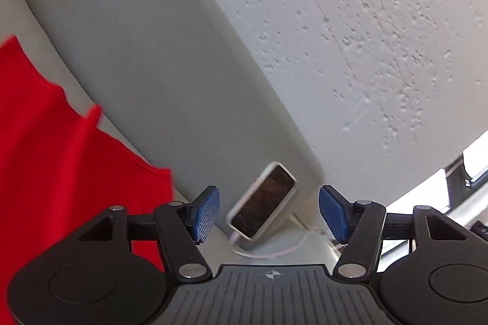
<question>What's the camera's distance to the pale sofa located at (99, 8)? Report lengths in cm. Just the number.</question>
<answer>34.6</answer>
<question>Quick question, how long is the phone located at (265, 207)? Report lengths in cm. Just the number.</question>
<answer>16.2</answer>
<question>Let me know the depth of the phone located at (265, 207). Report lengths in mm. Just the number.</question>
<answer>530</answer>
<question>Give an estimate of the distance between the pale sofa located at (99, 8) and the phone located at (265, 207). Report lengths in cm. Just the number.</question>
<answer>48.4</answer>
